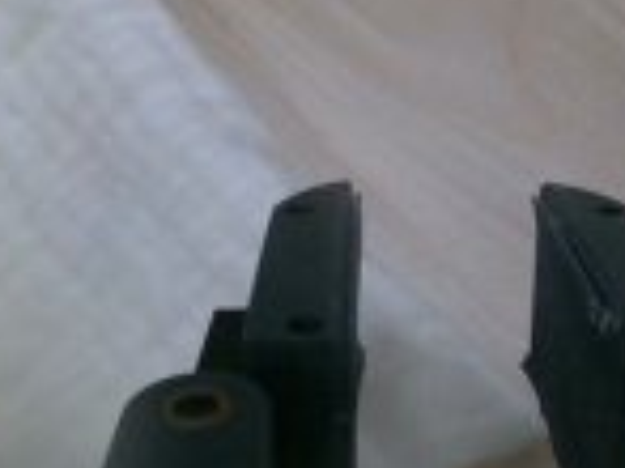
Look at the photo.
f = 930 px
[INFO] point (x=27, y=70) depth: 179 mm
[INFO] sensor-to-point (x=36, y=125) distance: 173 mm
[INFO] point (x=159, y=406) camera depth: 71 mm
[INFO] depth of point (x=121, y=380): 136 mm
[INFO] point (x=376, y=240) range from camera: 143 mm
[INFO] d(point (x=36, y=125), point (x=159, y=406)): 114 mm
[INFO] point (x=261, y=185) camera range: 147 mm
